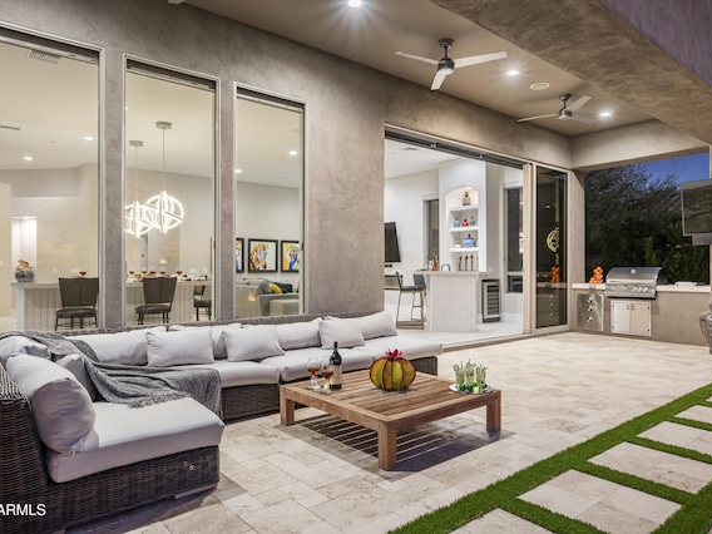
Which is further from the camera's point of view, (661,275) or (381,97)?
(661,275)

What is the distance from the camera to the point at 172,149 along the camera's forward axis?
15.8 feet

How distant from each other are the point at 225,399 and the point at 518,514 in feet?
7.44

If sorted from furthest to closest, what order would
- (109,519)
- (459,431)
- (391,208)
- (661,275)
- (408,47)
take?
(391,208), (661,275), (408,47), (459,431), (109,519)

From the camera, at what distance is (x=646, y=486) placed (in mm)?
2753

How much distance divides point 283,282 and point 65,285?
6.67 ft

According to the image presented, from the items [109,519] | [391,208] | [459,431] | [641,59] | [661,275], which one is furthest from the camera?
[391,208]

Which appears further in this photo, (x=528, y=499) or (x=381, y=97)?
(x=381, y=97)

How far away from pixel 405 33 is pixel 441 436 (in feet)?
13.0

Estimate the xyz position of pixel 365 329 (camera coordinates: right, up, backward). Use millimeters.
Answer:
(98, -653, -5461)

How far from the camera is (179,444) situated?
8.56 ft

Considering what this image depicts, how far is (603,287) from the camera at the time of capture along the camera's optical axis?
893cm

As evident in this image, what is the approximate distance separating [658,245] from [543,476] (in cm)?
801

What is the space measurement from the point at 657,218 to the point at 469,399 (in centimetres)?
785

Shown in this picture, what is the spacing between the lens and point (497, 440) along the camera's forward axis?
3.51m

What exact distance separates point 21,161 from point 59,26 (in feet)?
3.60

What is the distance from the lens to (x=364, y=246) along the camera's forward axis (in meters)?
6.09

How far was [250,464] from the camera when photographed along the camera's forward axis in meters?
3.10

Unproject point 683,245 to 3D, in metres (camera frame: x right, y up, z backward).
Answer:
(5.73, 0.38, -9.04)

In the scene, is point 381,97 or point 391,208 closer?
point 381,97

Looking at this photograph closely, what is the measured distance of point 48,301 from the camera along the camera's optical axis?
13.7ft

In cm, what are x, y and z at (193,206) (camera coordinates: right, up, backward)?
(-153, 57, -491)

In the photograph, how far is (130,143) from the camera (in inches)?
180
